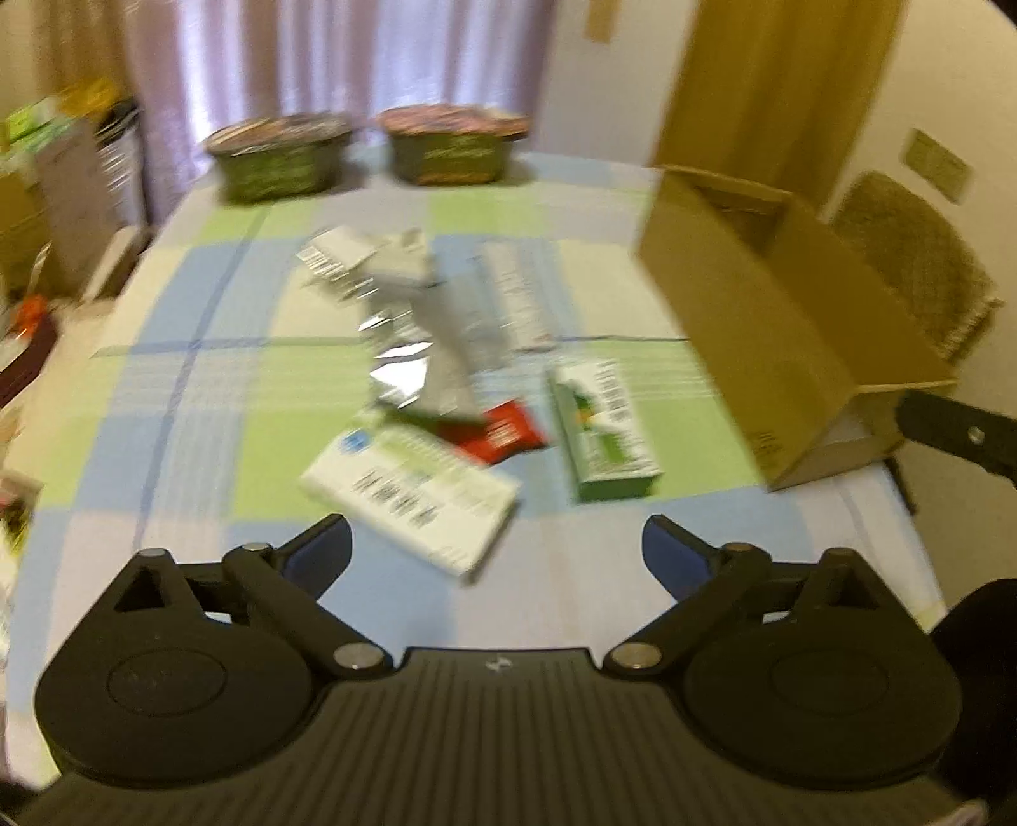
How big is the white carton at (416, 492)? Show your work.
True size ≈ 12.5 cm
Endpoints: (326, 445), (498, 535)
Size in pixels = √((498 − 326)² + (535 − 445)²) = 194 px
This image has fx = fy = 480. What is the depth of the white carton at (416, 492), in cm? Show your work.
Distance = focal length × true size ÷ size in pixels = 480 × 12.5 ÷ 194 = 30.9 cm
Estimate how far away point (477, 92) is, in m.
1.276
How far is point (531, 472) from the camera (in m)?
0.340
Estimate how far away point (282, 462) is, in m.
0.316
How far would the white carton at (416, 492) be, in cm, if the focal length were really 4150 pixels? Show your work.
Distance = focal length × true size ÷ size in pixels = 4150 × 12.5 ÷ 194 = 267.4 cm
